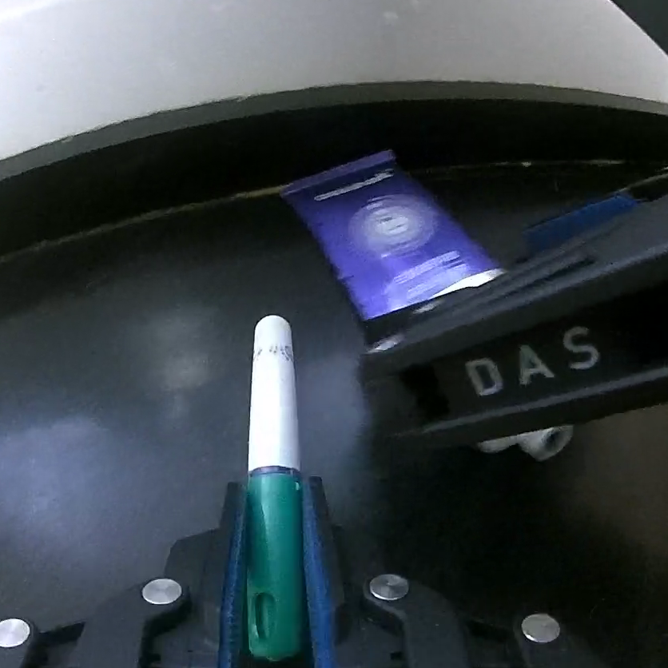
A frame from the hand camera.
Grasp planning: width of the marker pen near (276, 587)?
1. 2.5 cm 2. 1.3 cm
2

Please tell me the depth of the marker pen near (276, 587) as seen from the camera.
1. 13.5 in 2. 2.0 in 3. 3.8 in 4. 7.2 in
3

